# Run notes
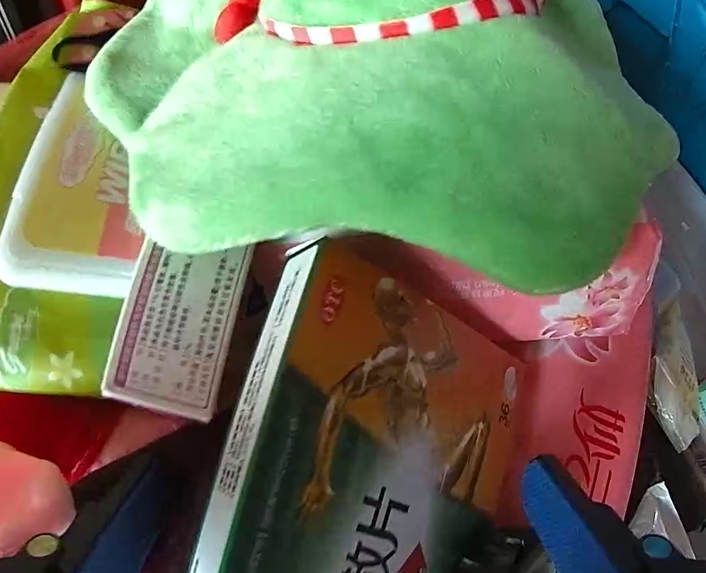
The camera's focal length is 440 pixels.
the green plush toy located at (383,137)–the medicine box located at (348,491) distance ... 7.5 cm
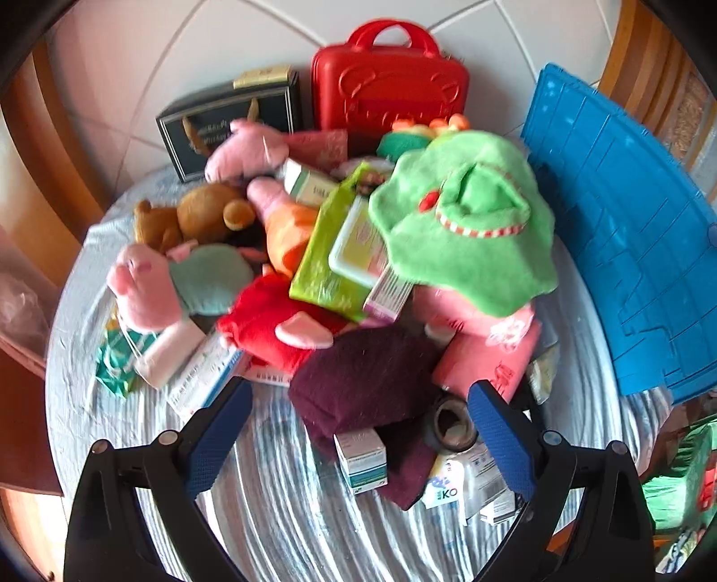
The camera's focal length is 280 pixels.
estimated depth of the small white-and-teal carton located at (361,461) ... 20.9 cm
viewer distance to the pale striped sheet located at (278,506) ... 23.0 cm
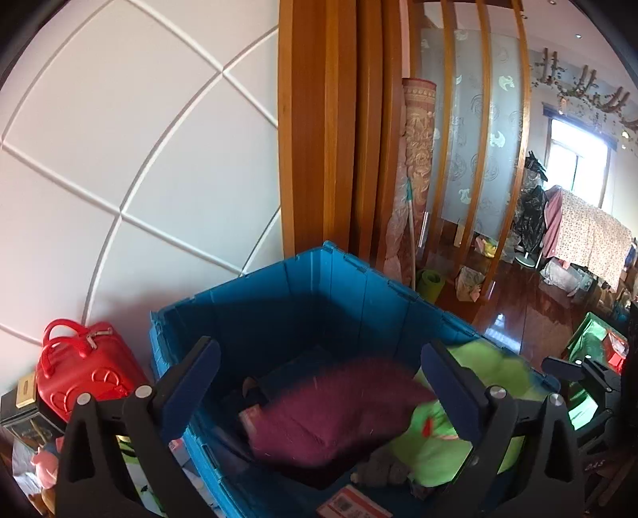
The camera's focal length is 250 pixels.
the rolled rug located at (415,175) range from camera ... 99.8 cm
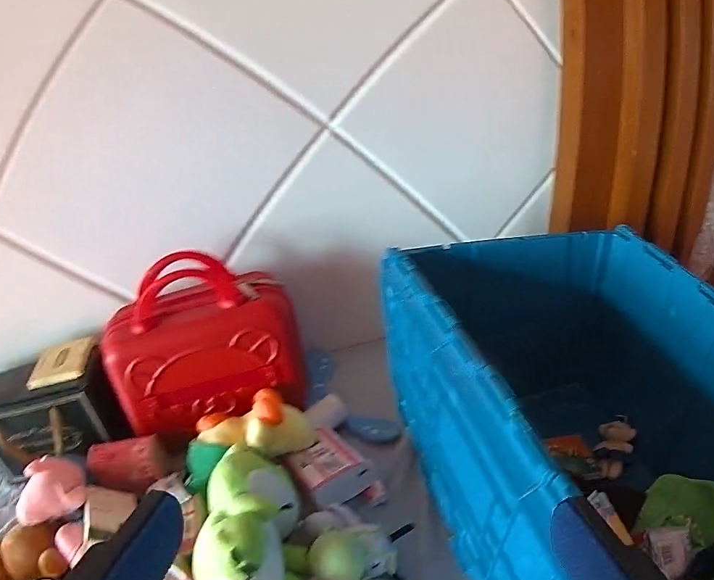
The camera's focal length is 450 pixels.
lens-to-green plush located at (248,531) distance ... 36.8 cm
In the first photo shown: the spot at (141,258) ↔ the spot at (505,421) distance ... 11.2 cm
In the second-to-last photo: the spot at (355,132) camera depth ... 62.9 cm
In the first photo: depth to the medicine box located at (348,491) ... 8.6 cm
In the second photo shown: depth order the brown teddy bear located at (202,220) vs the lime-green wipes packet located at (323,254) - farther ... the brown teddy bear
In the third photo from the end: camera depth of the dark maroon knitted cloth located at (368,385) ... 21.2 cm
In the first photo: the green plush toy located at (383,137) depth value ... 8.6 cm
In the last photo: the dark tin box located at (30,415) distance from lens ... 54.8 cm
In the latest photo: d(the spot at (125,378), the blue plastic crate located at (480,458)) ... 49.5 cm
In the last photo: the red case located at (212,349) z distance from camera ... 60.2 cm
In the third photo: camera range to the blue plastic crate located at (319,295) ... 59.7 cm
